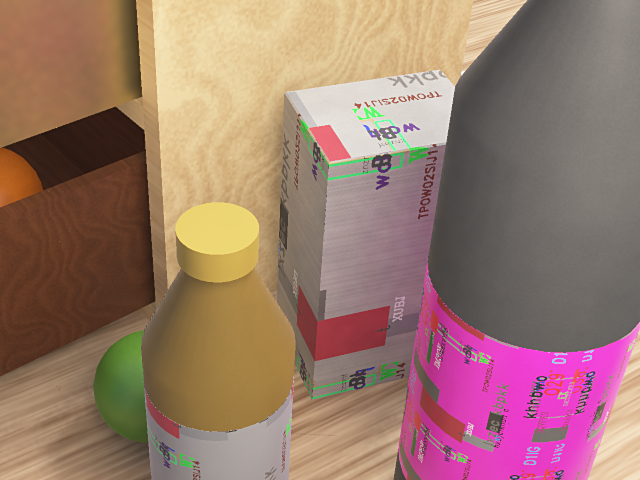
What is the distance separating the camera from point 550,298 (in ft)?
1.203

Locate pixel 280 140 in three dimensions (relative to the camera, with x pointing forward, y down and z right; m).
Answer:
(0.561, -0.054, -0.021)

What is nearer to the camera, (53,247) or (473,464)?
(473,464)

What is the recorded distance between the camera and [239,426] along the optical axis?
40.0cm

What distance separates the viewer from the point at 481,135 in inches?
13.72

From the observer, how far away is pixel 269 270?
2.022 feet

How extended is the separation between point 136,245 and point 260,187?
7.4cm

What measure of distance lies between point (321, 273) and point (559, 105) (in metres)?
0.198

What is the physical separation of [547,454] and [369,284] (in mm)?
137

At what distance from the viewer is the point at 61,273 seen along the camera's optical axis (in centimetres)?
53.7

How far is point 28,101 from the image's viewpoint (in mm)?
468

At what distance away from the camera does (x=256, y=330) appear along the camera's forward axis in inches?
15.26

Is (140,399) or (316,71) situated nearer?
(140,399)

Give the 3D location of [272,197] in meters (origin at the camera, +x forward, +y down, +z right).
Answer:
(0.582, -0.024, -0.027)

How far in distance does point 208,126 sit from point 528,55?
22.0 centimetres

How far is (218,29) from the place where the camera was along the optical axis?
490 mm

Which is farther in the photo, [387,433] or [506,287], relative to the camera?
[387,433]
